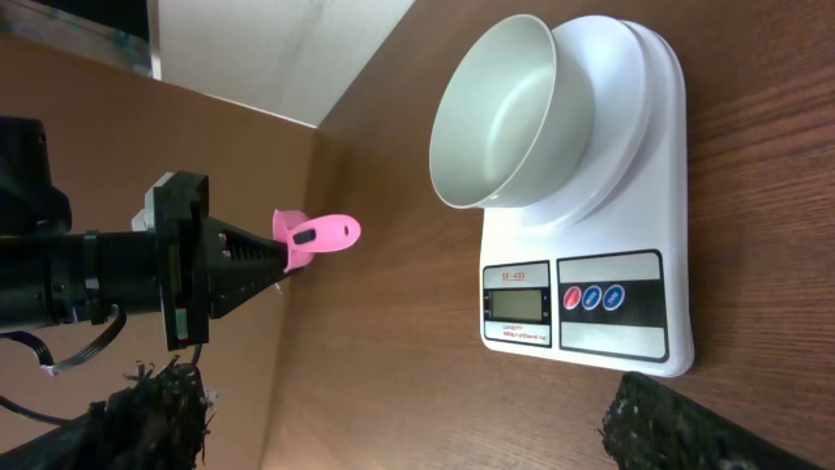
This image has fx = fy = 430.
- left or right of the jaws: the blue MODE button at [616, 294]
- right
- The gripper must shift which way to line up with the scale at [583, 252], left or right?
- right
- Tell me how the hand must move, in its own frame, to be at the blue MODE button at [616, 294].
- 10.9cm to the right, 5.3cm down, 12.3cm forward
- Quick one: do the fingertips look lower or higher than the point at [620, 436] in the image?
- higher
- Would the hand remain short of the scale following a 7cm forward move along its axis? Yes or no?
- yes
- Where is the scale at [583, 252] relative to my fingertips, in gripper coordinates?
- 9.9cm to the right, 4.2cm down, 15.2cm forward
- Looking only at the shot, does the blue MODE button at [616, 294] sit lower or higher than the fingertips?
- higher
